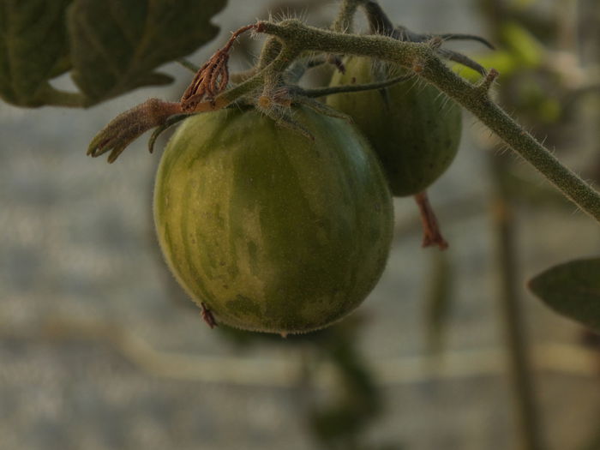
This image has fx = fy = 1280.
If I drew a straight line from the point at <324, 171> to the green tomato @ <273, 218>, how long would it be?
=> Close to 12 millimeters.
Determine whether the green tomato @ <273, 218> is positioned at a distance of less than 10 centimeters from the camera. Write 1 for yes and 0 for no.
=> 0
